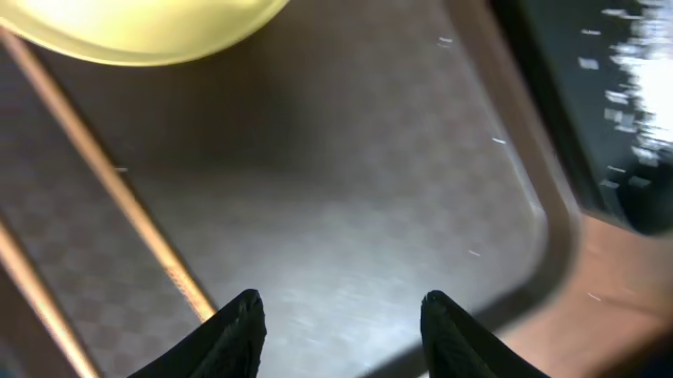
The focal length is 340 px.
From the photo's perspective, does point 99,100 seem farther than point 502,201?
No

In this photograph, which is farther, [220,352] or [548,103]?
[548,103]

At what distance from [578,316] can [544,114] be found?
0.431 ft

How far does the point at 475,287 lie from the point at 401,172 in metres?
0.083

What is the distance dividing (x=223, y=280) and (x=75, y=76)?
0.424 ft

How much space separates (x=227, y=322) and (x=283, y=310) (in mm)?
121

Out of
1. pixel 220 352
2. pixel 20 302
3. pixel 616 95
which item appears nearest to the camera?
pixel 220 352

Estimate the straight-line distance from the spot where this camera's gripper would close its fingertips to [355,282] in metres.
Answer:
0.101

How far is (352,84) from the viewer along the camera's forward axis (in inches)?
7.43

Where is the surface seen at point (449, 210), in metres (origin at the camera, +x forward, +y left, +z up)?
(0.199, -0.064, -0.012)

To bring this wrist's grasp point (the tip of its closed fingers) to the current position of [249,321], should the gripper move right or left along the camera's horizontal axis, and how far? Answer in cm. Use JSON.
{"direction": "left", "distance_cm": 2.2}

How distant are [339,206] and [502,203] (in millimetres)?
97

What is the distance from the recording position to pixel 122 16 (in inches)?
6.58

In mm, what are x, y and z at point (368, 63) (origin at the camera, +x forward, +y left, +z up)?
(189, -16, 70)

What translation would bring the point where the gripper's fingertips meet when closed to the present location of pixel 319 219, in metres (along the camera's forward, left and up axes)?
(0.095, 0.010, 0.017)

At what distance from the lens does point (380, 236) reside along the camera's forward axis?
19.5 cm

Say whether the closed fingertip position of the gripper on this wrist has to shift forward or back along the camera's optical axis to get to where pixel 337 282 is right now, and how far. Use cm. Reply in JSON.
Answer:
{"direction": "forward", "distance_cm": 9.8}

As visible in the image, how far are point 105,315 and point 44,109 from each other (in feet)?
0.360

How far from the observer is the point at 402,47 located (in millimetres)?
191

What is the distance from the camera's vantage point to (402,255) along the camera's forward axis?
0.197 meters

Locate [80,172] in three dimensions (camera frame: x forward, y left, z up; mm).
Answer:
(173, 132, 9)

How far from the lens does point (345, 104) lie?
18.9cm

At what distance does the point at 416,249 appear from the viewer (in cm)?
19.7

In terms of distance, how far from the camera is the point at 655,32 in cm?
20.6

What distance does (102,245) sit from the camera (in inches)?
6.93

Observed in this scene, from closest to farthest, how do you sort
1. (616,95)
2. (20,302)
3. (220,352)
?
1. (220,352)
2. (20,302)
3. (616,95)

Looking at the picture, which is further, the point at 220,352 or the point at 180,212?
the point at 180,212
